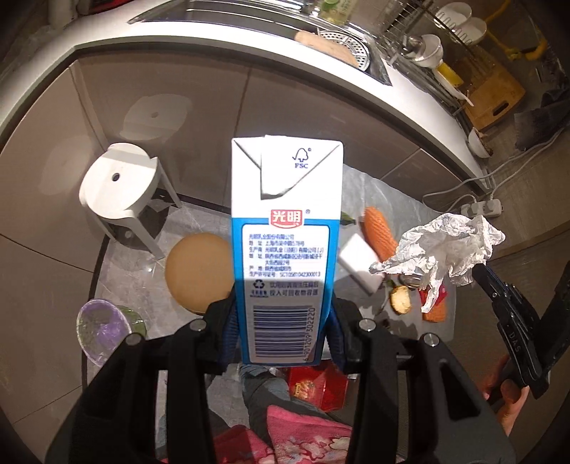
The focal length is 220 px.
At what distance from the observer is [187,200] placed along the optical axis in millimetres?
1020

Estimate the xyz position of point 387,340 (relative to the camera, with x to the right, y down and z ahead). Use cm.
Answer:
(3.8, 3.8, 6.5)

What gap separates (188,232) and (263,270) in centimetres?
103.6

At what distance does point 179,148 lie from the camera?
63.3 cm

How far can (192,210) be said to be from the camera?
3.439 feet

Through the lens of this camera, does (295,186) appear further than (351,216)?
No

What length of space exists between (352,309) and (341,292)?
30.1cm

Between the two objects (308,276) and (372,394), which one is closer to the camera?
(372,394)

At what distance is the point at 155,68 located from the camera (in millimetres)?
339

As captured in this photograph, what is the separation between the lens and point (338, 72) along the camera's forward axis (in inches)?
13.46

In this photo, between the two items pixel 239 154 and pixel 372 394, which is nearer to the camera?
pixel 372 394

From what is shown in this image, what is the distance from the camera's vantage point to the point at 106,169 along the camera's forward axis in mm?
550

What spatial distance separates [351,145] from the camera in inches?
20.30

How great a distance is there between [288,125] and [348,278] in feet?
1.246

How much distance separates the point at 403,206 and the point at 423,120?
0.231 metres

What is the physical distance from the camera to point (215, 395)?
0.801 metres

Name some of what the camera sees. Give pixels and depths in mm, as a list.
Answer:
- milk carton (285, 246): 76 mm

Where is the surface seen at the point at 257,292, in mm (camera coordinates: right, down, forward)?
(-9, 23, 81)
